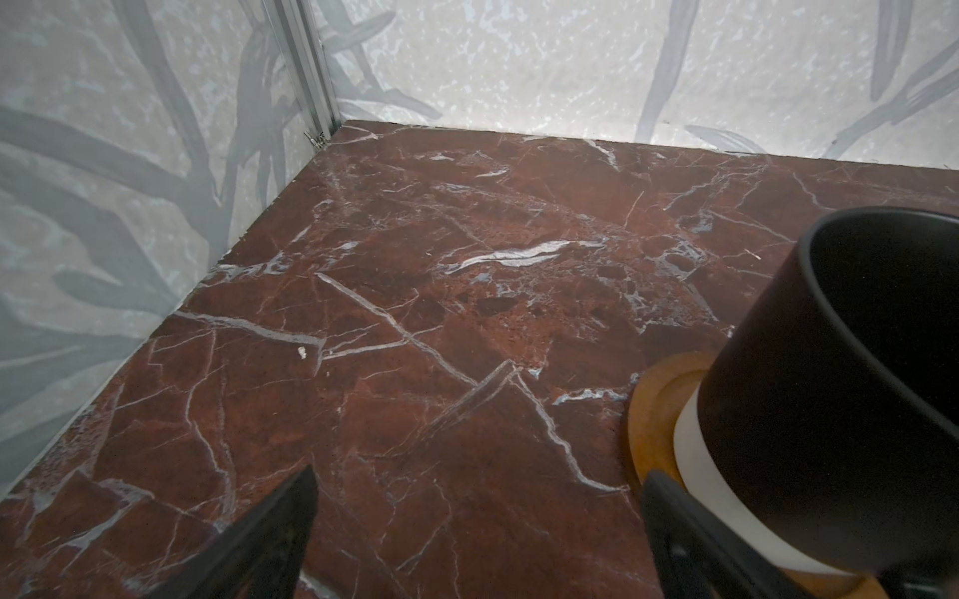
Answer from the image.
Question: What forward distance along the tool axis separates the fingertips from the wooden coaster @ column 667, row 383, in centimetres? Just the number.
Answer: 7.8

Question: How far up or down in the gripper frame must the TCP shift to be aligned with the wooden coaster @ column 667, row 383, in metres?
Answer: down by 0.030

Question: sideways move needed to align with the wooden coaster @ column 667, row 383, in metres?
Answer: right by 0.102

